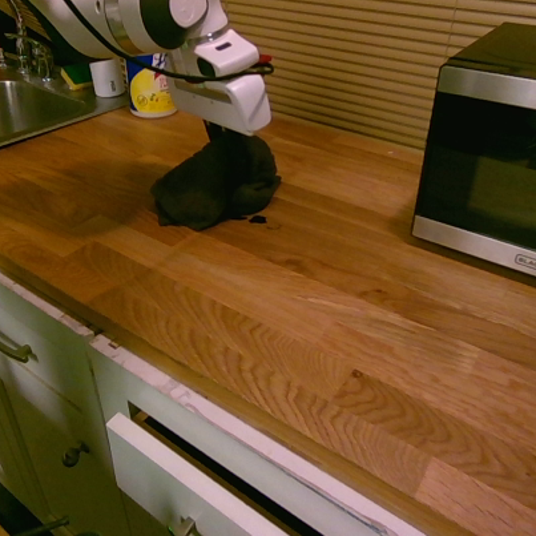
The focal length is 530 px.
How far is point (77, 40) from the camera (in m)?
0.58
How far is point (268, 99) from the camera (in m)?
0.65
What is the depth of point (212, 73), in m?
0.62
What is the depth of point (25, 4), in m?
0.56
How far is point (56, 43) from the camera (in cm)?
59.5
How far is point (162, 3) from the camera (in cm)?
53.0
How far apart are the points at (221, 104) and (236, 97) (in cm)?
5.3
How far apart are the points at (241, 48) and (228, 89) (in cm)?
5.3
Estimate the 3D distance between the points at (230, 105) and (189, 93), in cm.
10.2
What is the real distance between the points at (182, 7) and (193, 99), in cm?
18.9
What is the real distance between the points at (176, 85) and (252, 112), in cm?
17.1
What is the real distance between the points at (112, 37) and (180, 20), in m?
0.08
